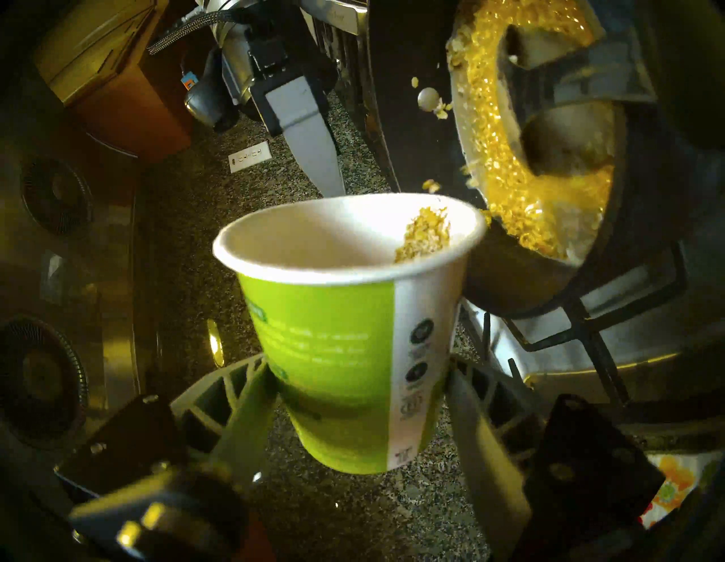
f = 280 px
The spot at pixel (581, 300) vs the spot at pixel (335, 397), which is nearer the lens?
The spot at pixel (335, 397).

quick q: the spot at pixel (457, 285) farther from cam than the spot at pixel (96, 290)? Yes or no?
No.

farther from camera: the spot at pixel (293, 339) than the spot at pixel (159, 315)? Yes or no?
No.

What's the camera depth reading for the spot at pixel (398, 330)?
~6.8 centimetres.

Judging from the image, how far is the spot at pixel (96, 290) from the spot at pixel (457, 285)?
~70.2 centimetres.

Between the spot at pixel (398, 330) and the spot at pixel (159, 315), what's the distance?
~66.1 centimetres.

